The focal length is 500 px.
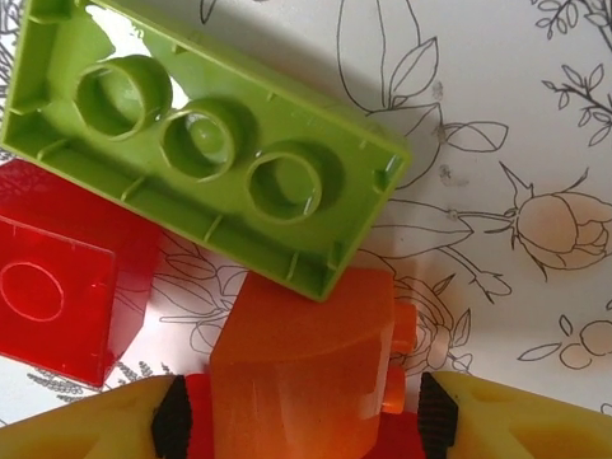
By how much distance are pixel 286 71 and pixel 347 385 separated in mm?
55

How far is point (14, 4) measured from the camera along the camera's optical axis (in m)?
0.09

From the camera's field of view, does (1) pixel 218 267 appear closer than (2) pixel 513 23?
No

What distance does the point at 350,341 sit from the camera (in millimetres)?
82

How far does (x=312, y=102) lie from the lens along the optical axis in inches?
2.97

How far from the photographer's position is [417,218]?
0.10 meters

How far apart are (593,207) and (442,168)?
28 mm

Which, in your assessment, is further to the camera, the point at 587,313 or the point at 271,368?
the point at 587,313

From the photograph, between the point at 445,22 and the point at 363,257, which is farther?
the point at 363,257

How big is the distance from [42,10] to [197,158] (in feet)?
0.11

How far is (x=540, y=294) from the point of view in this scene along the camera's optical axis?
3.88 inches

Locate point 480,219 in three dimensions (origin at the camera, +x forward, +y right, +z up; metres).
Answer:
(0.093, 0.033, 0.002)

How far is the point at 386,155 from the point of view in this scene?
3.21 inches

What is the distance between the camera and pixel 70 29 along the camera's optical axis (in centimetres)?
8.0

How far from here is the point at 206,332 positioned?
4.49 inches

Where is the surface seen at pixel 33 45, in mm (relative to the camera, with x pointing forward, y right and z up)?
(77, -44, 30)

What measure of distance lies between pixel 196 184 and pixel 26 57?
34 millimetres

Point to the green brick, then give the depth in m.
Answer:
(200,132), 0.083 m
